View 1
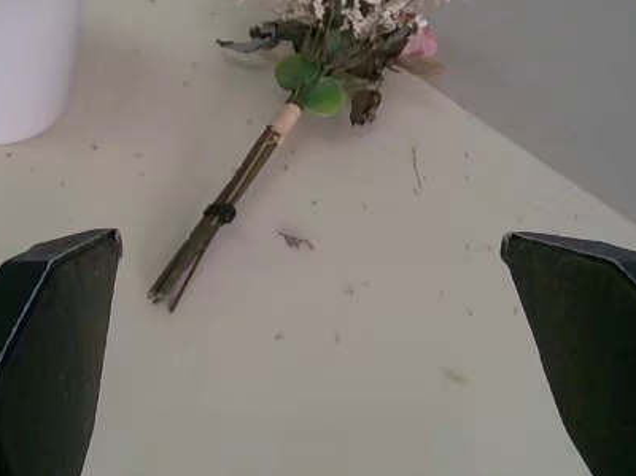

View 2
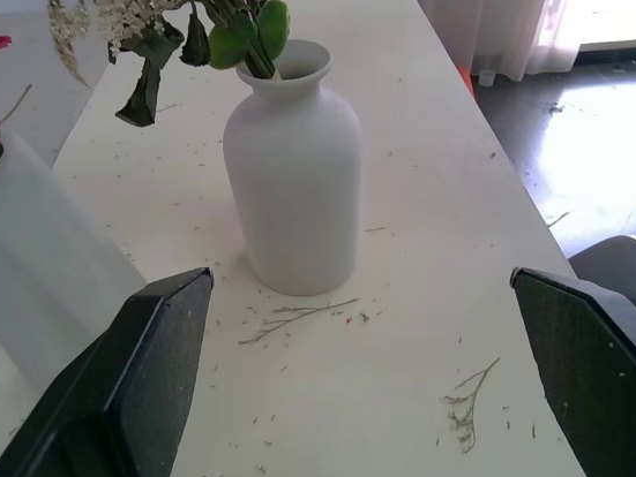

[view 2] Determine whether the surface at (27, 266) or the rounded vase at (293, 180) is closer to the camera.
the surface at (27, 266)
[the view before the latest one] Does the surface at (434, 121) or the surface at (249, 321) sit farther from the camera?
the surface at (434, 121)
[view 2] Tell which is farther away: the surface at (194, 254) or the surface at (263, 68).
the surface at (194, 254)
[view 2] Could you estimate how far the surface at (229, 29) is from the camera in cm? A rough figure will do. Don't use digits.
twenty centimetres
